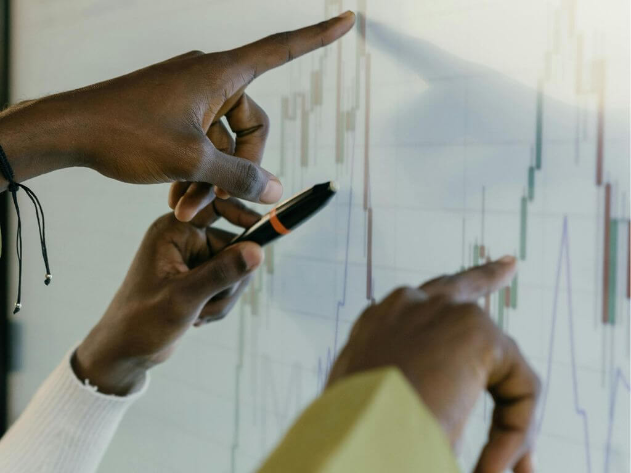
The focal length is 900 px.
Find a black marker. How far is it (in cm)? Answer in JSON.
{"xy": [288, 215], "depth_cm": 59.6}
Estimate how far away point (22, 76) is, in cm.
85.6
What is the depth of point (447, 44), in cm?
56.3
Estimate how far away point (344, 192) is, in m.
0.620
